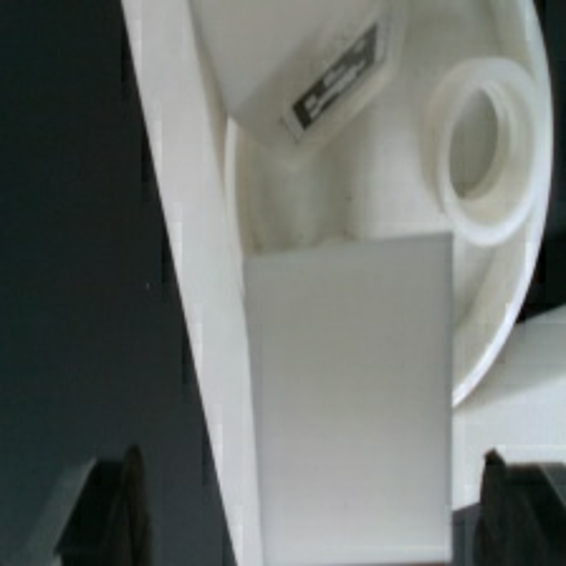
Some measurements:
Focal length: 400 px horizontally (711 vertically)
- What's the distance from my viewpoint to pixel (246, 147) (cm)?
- It's roughly 14.1 centimetres from the lens.
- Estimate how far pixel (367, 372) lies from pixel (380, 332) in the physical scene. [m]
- I'd say 0.005 metres.
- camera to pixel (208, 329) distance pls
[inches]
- Roughly 5.4 inches.
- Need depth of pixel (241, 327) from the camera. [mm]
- 138 millimetres or so.
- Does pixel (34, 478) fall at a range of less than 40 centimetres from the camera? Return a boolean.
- True
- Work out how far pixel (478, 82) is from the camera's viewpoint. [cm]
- Close to 12.3 centimetres.
